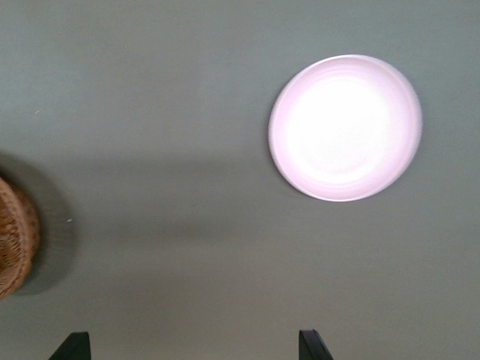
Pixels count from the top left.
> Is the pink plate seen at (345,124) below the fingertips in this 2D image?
No.
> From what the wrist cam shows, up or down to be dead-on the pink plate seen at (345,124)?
Up.
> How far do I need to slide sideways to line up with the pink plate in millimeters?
Right by 191mm.
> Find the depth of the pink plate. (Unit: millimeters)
Roughly 492mm.
